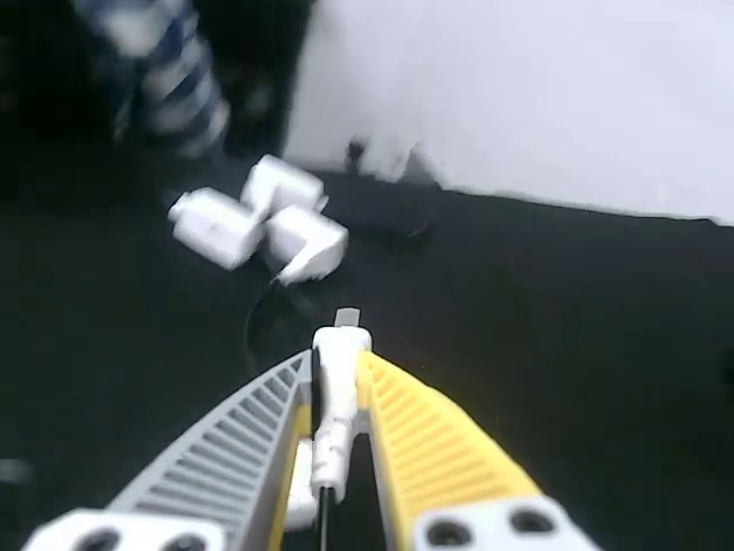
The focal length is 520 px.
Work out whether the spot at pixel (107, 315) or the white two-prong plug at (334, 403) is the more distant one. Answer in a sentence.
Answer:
The spot at pixel (107, 315) is more distant.
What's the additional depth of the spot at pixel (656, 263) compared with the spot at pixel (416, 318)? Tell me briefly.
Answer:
Roughly 0.170 metres farther from the camera.
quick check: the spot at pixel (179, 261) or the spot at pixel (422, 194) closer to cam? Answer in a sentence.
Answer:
The spot at pixel (179, 261) is nearer.
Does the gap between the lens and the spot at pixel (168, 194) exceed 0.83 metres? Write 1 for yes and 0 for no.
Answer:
0
